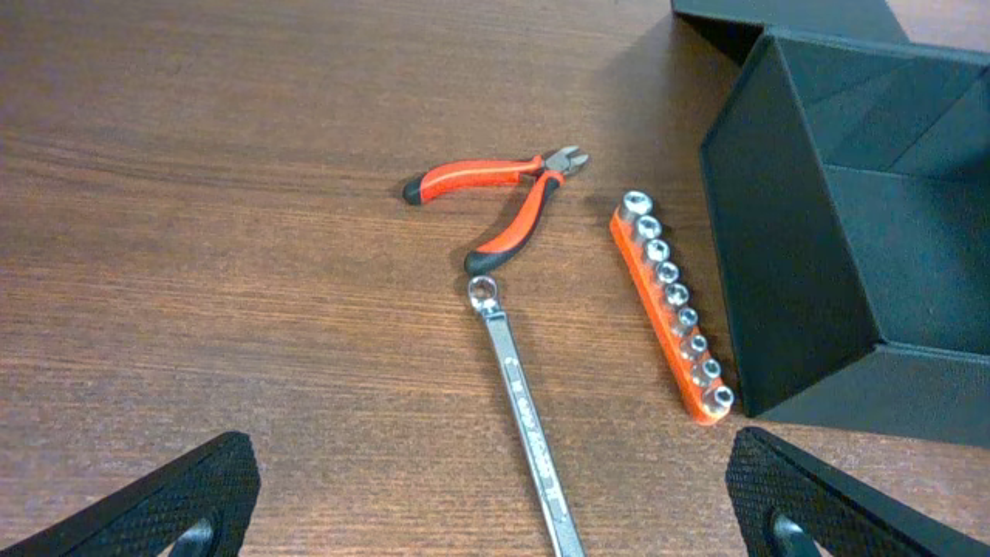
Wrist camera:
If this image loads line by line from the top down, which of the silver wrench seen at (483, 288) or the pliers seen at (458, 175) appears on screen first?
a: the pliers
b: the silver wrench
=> a: the pliers
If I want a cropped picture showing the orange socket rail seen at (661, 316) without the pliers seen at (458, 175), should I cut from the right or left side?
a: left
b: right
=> a: left
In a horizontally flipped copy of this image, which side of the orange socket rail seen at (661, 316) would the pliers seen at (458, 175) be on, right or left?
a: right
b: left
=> a: right
